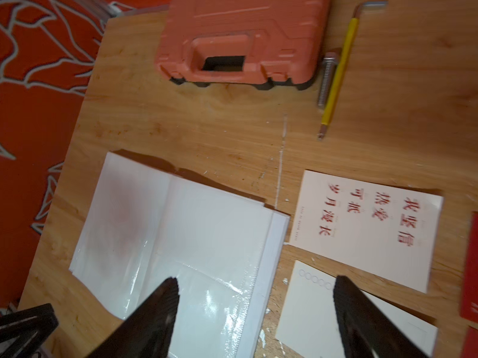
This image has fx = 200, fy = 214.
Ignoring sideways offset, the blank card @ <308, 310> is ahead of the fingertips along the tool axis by 3 in.
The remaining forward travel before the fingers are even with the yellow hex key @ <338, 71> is 9 in.
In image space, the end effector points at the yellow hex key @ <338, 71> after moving up.
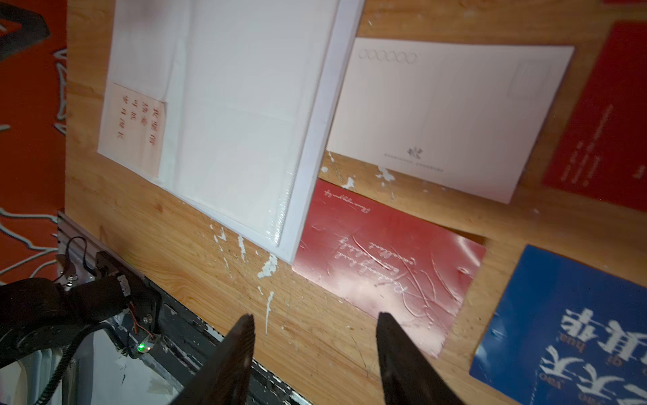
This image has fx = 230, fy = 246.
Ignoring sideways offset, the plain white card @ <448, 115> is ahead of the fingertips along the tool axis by 5 in.
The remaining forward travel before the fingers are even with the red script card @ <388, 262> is 4 in.
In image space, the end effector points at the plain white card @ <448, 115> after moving up.
